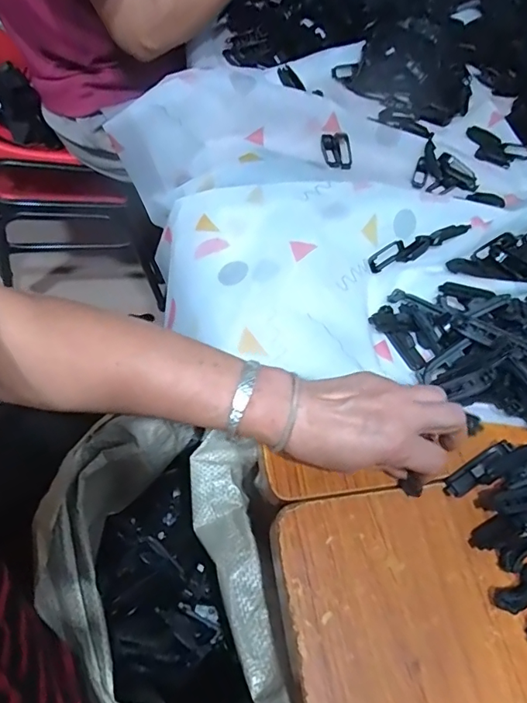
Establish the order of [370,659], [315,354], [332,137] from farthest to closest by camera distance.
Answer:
[332,137] → [315,354] → [370,659]

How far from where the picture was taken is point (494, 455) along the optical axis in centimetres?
41.1

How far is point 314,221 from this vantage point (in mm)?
475

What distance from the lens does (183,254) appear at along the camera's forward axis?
510 mm

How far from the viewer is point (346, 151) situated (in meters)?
0.607

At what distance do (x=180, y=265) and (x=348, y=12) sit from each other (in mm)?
522

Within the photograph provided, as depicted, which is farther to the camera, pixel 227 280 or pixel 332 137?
pixel 332 137

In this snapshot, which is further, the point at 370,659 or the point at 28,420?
the point at 28,420

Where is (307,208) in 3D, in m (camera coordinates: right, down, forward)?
(0.046, -0.149, 0.489)

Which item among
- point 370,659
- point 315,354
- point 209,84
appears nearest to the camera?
point 370,659

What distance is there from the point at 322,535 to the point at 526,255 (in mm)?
395

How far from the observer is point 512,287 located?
51.1 cm

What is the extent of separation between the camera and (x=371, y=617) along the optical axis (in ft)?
1.132

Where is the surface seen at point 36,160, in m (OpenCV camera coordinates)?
(-0.384, -0.324, 0.795)

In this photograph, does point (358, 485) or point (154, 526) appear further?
point (154, 526)

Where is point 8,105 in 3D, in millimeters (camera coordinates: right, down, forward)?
(-435, -421, 802)

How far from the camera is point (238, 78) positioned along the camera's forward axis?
0.555 meters

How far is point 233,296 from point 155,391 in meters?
0.169

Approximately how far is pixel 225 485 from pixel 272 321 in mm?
176

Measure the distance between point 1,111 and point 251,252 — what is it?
0.613 meters

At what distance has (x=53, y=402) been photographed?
31.6 cm

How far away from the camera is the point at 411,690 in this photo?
327mm

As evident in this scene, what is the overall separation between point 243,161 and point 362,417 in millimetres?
350
